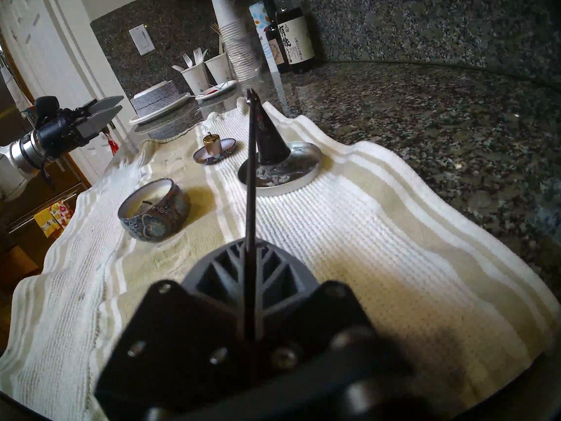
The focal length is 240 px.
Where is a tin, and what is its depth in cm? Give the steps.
Location: (155, 209)
Endpoints: (131, 236), (179, 187)
Span in the image = √((179 − 131)² + (236 − 187)²) = 69 px
Physical span ≈ 5.9 cm
Depth = focal length × physical span ÷ span in the image = 240 × 5.9 ÷ 69 = 20.5 cm
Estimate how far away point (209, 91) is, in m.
0.852
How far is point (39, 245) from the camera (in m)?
1.794
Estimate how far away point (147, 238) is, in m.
0.200
